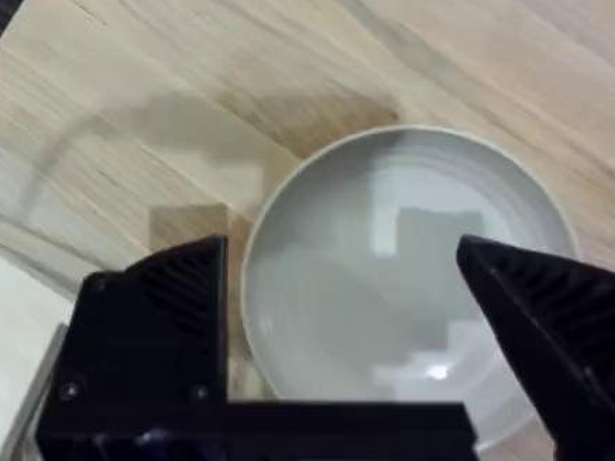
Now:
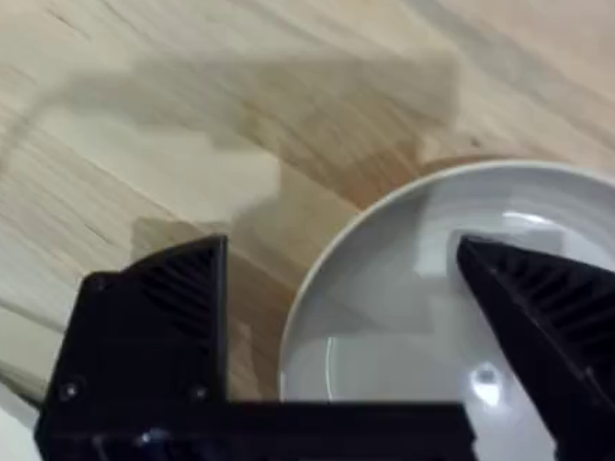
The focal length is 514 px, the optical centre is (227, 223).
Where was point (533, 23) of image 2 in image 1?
[439, 28]
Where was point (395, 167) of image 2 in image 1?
[335, 131]
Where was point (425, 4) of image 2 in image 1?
[360, 11]
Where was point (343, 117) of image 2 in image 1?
[297, 93]
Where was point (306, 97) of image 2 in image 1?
[270, 77]
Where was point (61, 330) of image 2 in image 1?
[73, 252]
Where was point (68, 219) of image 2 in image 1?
[83, 164]
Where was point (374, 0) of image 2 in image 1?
[322, 6]
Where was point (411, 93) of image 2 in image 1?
[348, 76]
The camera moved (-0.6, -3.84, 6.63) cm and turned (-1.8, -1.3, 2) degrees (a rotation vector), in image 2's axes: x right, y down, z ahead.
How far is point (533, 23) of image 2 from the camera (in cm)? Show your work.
Same point in image 1: (439, 28)
Lens distortion: small
Corrected for the turn = (439, 28) rotated by (1.8, 1.3, -2) degrees = (448, 0)
Shift in x = 448 - 533 = -85 px
Pixels from centre = 448 - 227 = 221 px
Depth = (focal length × move right - pixels from centre × move ahead) / shift = (514 × (-0.6) - 221 × 6.63) / (-85) = (-308.4 - 1465.23) / (-85) = -1773.63 / (-85) = 20.9 cm
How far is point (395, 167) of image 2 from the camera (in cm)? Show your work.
Same point in image 1: (335, 131)
Lens distortion: small
Corrected for the turn = (335, 131) rotated by (1.8, 1.3, -2) degrees = (344, 110)
Shift in y = 110 - 167 = -57 px
Pixels from centre = 110 - 223 = -113 px
Depth = (focal length × move down - pixels from centre × move ahead) / shift = (514 × (-3.84) - (-113) × 6.63) / (-57) = (-1973.76 - (-749.19)) / (-57) = -1224.57 / (-57) = 21.5 cm
